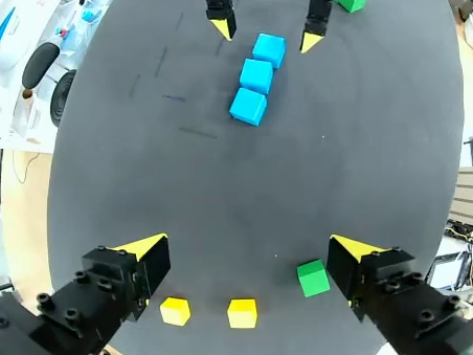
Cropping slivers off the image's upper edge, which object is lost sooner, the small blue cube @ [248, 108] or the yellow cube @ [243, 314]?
the small blue cube
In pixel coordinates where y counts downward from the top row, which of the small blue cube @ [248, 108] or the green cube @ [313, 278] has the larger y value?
the green cube
